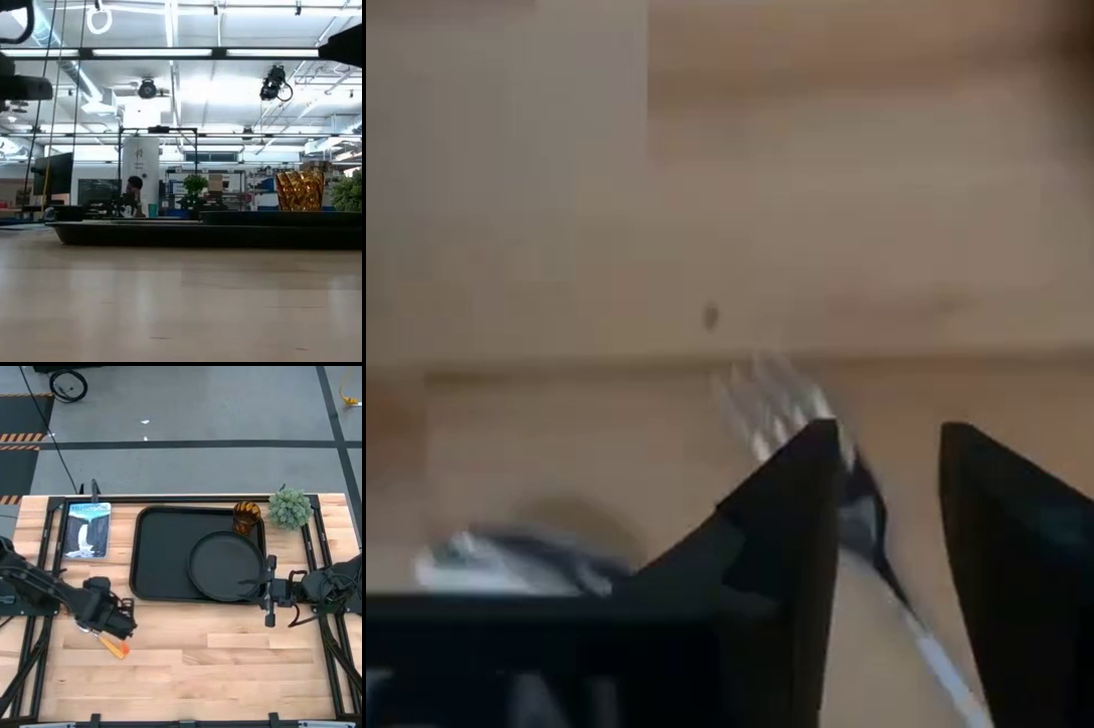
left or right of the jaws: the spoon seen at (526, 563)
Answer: left
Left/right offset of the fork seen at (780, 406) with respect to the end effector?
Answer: 23 millimeters left
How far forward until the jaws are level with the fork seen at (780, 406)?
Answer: 69 millimeters
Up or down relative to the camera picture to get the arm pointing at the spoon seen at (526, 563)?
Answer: down
